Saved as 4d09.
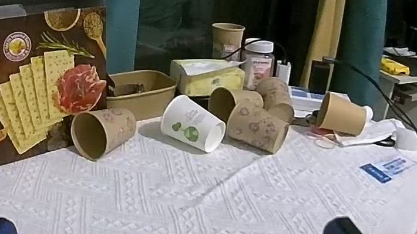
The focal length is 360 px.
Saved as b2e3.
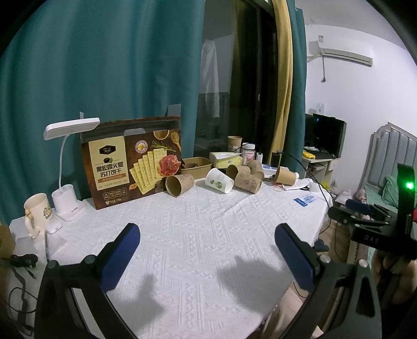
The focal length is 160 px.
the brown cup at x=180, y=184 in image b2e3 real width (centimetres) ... 9.8
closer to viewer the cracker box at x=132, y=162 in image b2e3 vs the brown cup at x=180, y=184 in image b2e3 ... cracker box
